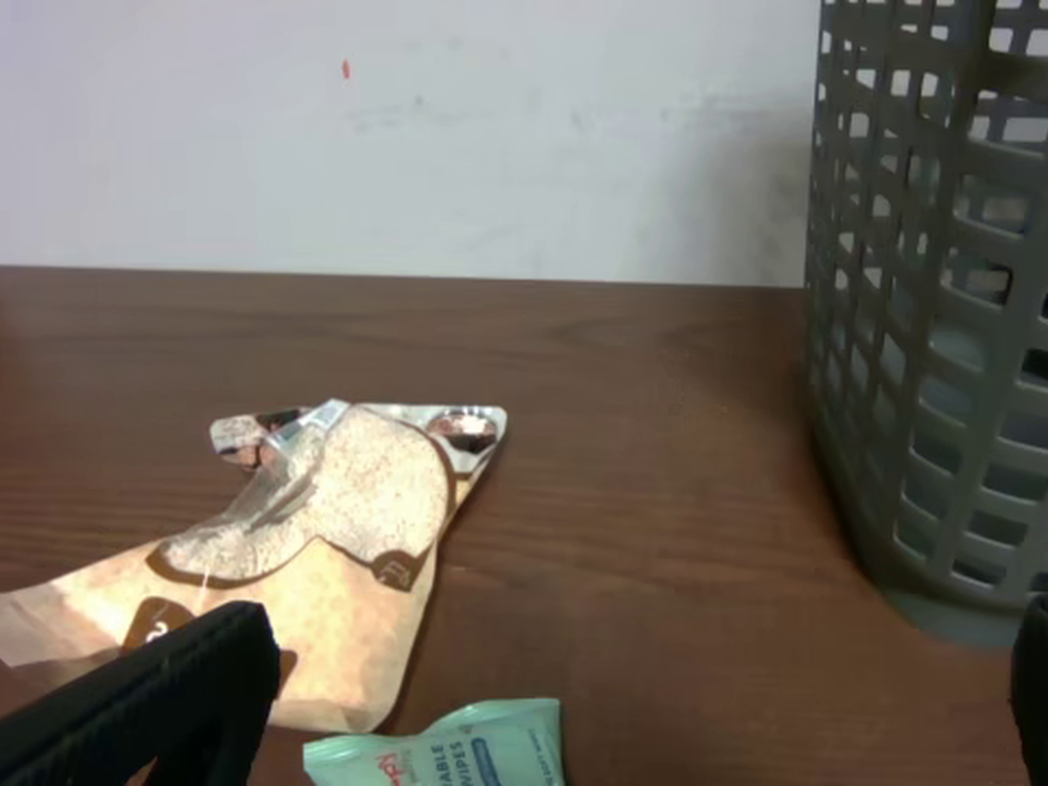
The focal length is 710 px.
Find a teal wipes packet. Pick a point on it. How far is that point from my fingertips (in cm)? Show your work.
Where the fingertips would meet: pixel (602, 646), depth ≈ 9.5 cm
Teal wipes packet: pixel (490, 745), depth ≈ 22.6 cm
Ahead = object depth − fingertip depth = 22.6 − 9.5 = 13.1 cm
Right of the fingertips ≈ -3.8 cm
Down from the fingertips ≈ 7.9 cm
Straight-line distance = √(ahead² + right² + down²) = √(13.1² + (-3.8)² + 7.9²) = 15.8 cm
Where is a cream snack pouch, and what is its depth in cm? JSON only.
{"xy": [315, 549], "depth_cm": 30.9}
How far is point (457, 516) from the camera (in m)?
0.363
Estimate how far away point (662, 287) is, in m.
0.611
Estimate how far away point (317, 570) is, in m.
0.302
